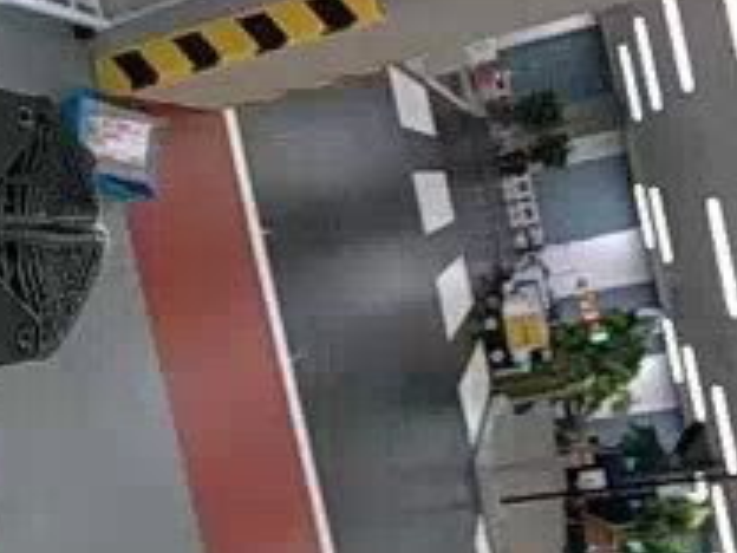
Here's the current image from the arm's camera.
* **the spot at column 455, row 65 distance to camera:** 8198 mm
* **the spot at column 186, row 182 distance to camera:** 2473 mm
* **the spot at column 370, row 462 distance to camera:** 3833 mm
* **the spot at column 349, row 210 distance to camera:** 4339 mm
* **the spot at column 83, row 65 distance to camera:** 1989 mm
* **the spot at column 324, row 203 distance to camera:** 3915 mm
